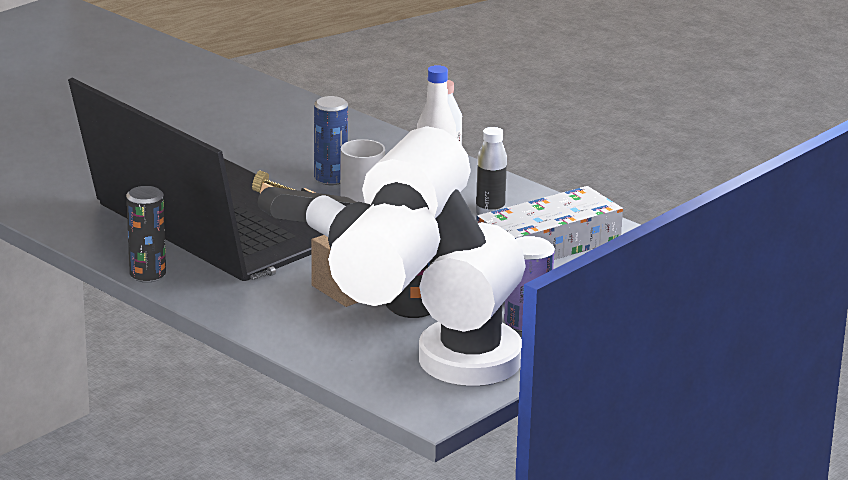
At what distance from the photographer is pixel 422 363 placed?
3152 mm

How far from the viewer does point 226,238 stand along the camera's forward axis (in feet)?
10.983

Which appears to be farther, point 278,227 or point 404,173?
point 278,227

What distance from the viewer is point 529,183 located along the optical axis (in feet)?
12.116

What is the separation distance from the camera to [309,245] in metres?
3.457

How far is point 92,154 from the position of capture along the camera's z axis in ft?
11.580

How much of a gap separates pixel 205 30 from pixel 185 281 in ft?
10.465

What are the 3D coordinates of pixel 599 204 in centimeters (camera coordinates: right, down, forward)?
(26.5, -5.4, 350.1)

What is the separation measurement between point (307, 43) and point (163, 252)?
132.87 inches

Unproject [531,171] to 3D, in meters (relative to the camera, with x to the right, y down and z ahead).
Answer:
(0.275, -0.175, 5.940)

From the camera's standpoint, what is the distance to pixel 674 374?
3.054m

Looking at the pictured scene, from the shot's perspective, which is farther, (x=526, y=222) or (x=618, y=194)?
(x=618, y=194)

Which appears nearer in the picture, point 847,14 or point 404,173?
point 404,173

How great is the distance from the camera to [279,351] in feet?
10.483

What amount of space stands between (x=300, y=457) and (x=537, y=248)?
1592mm

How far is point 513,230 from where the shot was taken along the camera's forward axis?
3.417m

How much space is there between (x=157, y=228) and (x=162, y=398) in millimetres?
1612

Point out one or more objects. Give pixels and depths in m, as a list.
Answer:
- can (329, 138): 3.631 m
